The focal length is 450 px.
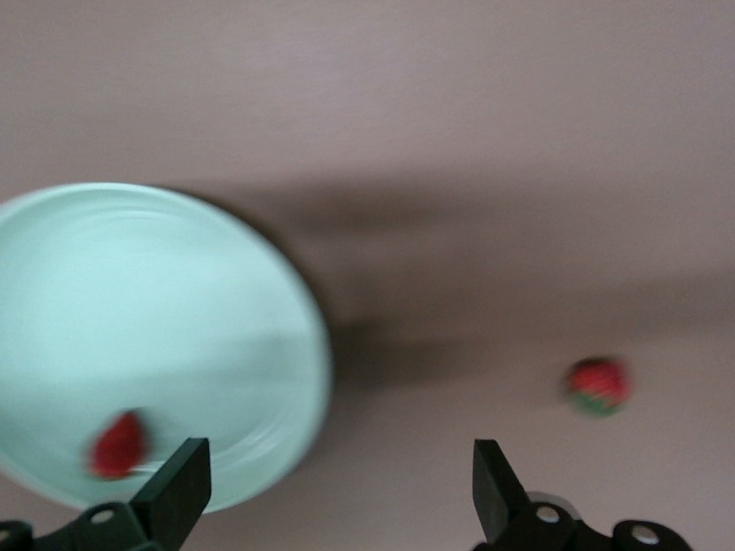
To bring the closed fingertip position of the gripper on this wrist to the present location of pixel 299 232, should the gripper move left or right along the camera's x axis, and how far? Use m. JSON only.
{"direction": "left", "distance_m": 0.029}

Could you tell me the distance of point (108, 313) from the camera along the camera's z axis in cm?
24.7

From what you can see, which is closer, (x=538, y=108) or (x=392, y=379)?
(x=538, y=108)

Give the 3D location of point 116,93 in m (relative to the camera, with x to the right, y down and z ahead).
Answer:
(-0.125, -0.092, 0.216)

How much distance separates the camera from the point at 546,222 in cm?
24.9

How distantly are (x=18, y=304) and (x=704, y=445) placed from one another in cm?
43.8

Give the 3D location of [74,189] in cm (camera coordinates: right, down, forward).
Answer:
(-13.9, -4.2, 20.6)

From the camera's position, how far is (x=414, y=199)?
241mm

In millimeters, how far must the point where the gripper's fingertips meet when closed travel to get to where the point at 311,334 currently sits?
79

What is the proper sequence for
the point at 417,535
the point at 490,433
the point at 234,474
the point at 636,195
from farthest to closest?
the point at 417,535
the point at 490,433
the point at 234,474
the point at 636,195

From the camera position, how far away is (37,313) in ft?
0.797

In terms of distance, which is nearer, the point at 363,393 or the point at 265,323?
the point at 265,323

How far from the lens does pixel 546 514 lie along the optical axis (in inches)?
4.06

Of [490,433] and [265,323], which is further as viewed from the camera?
[490,433]

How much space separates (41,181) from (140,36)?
0.090 meters

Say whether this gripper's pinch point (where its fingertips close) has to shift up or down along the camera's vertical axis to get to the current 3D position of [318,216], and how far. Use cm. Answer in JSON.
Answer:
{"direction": "up", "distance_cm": 9.7}

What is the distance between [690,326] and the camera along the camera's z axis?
275 millimetres

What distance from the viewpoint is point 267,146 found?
228 mm

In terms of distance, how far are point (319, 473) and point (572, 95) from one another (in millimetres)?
270

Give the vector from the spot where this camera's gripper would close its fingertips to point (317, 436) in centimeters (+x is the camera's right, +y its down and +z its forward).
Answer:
(-2.4, 3.8, 11.9)

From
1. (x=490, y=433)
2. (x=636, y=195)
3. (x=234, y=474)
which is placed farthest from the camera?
(x=490, y=433)

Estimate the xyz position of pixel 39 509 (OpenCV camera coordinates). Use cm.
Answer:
(-21.6, 14.9, 28.8)

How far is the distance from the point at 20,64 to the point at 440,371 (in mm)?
270

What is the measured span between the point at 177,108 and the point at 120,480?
0.219m

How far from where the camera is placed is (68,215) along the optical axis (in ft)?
0.723

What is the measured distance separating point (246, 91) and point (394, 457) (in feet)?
0.774

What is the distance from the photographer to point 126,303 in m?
0.245
